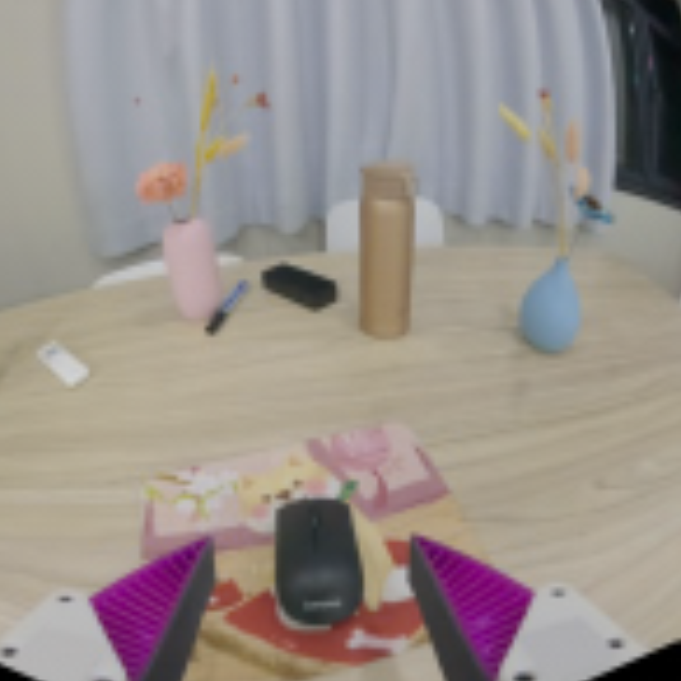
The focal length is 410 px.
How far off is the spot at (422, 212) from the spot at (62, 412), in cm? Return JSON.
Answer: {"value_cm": 105.6}
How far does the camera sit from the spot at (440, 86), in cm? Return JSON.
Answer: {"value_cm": 97.5}
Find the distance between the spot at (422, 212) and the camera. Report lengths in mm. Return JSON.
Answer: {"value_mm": 1158}
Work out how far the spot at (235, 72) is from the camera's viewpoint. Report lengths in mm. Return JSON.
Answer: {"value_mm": 862}
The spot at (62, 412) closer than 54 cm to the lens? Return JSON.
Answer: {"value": true}
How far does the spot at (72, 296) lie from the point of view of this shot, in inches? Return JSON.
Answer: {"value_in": 26.9}
